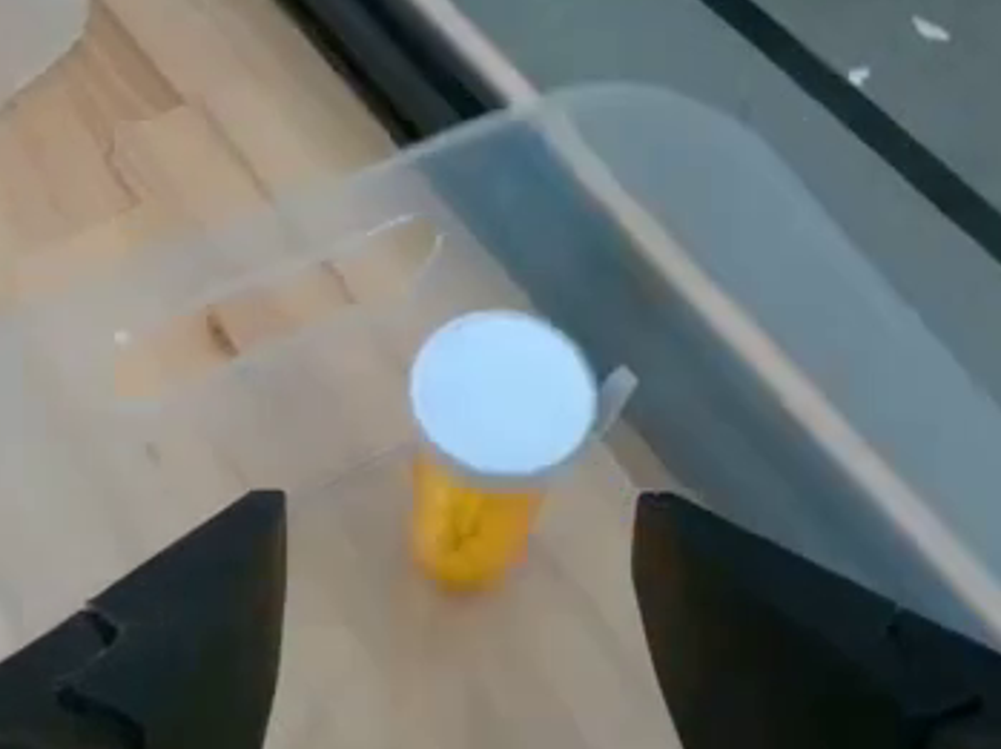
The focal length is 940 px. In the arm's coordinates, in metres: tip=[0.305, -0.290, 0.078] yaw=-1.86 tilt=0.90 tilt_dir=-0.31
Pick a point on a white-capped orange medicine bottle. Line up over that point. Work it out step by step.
White-capped orange medicine bottle: pixel (483, 451)
Where the gripper would land: (429, 667)
Offset right in the image: about 0.003 m
Offset up in the image: about 0.012 m
Image right, in the arm's axes = (cos(yaw), sin(yaw)) = (cos(-1.86), sin(-1.86)) = (-0.285, -0.958)
Image up, in the arm's axes = (-sin(yaw), cos(yaw)) = (0.958, -0.285)
Move = offset right * image right + offset up * image up = 0.003 * (-0.285, -0.958) + 0.012 * (0.958, -0.285) = (0.011, -0.006) m
New position = tip + move = (0.305, -0.290) + (0.011, -0.006) = (0.316, -0.296) m
Distance to move = sqrt(0.011^2 + (-0.006)^2) = 0.013 m
Lined up before the move (within 0.02 m)? 0.013 < 0.02, so yes
